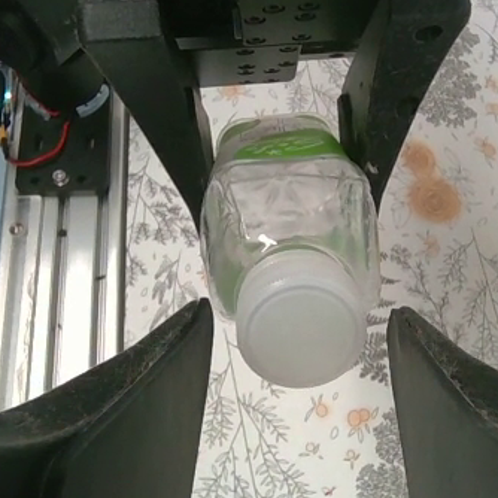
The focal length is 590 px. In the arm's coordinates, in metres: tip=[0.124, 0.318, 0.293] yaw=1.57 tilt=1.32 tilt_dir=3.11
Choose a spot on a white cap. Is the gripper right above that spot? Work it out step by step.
White cap: at (295, 322)
Spot straight below the gripper: (298, 317)
Gap right in the picture ≈ -0.001 m
Gap up in the picture ≈ -0.004 m
Picture right, in the arm's axes = (cos(yaw), sin(yaw)) = (cos(1.57), sin(1.57)) = (0.001, 1.000)
Picture up, in the arm's axes = (-sin(yaw), cos(yaw)) = (-1.000, 0.001)
Move = gap right × picture right + gap up × picture up = -0.001 × (0.001, 1.000) + (-0.004) × (-1.000, 0.001) = (0.004, -0.001) m
Target = tip + move = (0.124, 0.318) + (0.004, -0.001) = (0.128, 0.317) m
Distance to move = √(0.004² + (-0.001)²) = 0.004 m
Lined up (within 0.02 m)? 0.004 < 0.02, so yes
